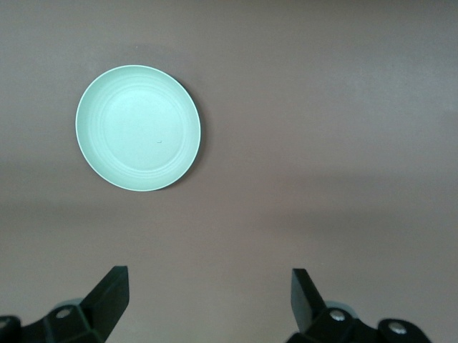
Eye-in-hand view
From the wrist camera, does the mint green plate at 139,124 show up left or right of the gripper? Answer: left
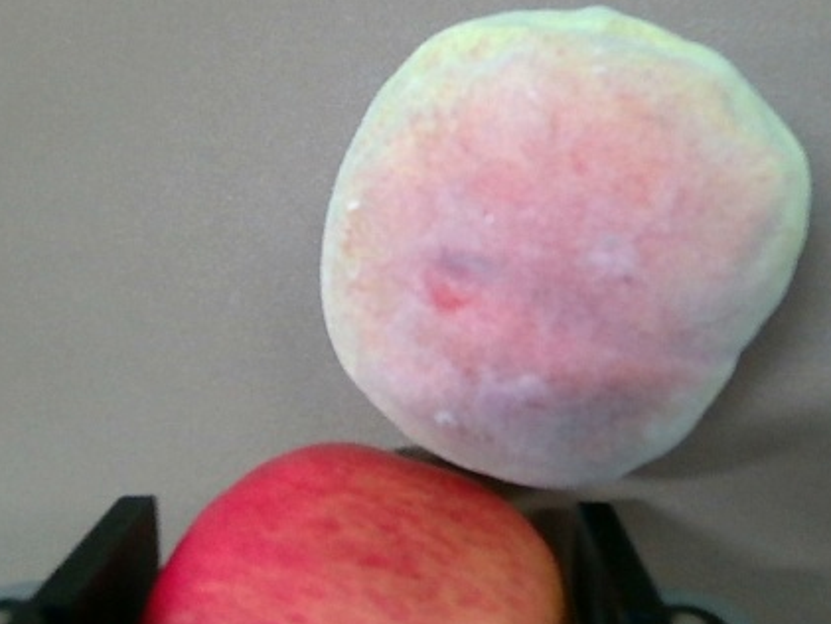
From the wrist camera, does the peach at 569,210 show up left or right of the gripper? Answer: right
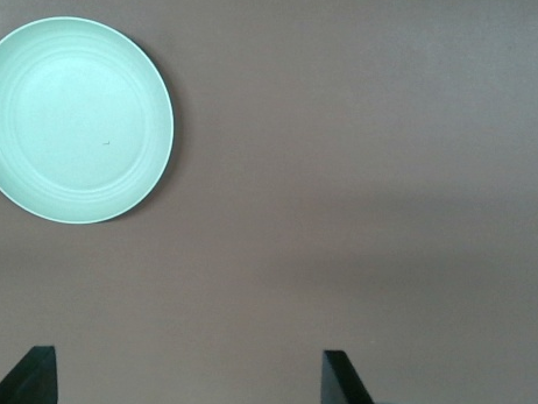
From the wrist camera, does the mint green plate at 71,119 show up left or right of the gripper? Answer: left
